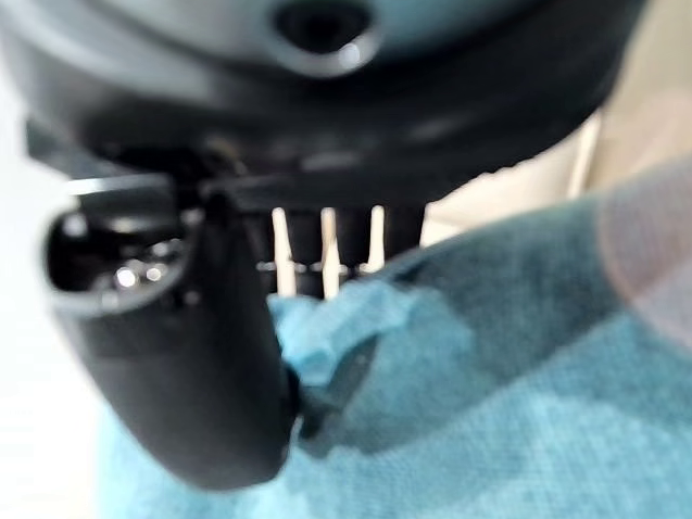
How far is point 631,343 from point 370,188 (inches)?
About 3.0 in apart.
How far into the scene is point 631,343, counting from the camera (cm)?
I'd say 8.1 cm.
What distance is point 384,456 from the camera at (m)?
Looks like 0.084 m.
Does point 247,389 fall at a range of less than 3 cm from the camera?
No.
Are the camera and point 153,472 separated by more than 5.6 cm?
Yes.
